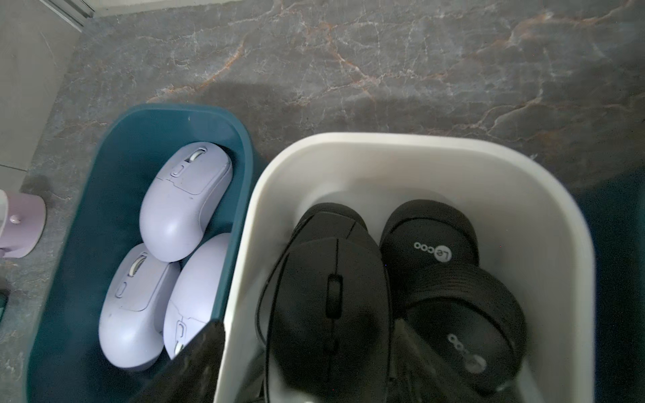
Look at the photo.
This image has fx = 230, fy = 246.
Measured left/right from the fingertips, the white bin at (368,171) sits 36 mm to the right.
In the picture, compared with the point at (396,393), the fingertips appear higher.
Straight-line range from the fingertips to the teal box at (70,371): 246 mm.
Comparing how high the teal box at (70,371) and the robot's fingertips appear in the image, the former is lower.
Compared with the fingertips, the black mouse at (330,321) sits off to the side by 9 mm to the right.
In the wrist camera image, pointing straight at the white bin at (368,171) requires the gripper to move up.
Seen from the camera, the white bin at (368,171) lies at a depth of 147 mm.
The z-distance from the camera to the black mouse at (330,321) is 108 mm.
